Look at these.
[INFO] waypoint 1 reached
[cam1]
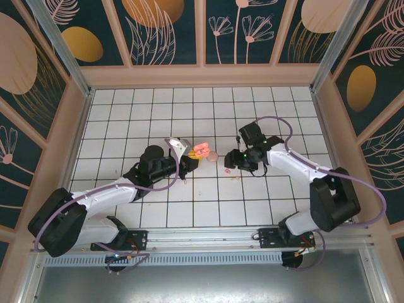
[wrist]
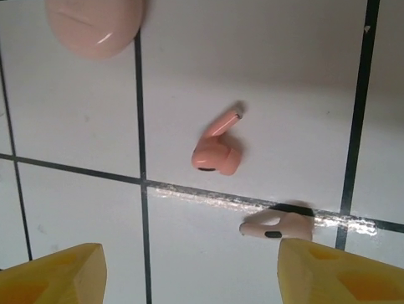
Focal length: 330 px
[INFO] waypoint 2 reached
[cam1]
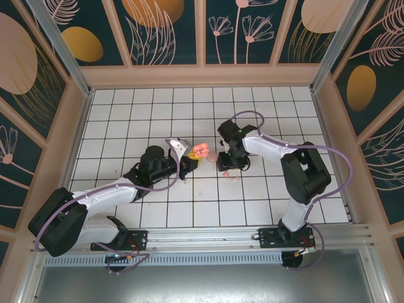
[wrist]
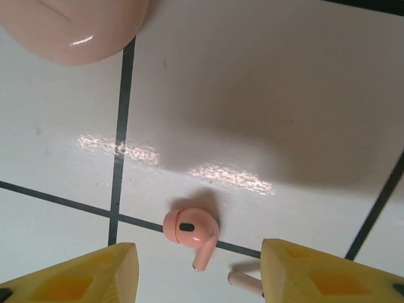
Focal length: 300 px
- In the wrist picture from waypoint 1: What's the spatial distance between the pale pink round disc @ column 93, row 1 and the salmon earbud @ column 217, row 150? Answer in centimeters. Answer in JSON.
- {"estimate_cm": 8.4}
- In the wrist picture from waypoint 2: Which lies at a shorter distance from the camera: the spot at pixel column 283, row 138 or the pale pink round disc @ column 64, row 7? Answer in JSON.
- {"estimate": "pale pink round disc @ column 64, row 7"}
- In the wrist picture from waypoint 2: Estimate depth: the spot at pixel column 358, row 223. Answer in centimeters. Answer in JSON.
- {"estimate_cm": 11.6}
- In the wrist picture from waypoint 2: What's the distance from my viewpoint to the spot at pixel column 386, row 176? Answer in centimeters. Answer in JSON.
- {"estimate_cm": 10.6}
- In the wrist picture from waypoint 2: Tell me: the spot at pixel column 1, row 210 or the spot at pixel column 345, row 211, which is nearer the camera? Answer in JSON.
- {"estimate": "spot at pixel column 345, row 211"}
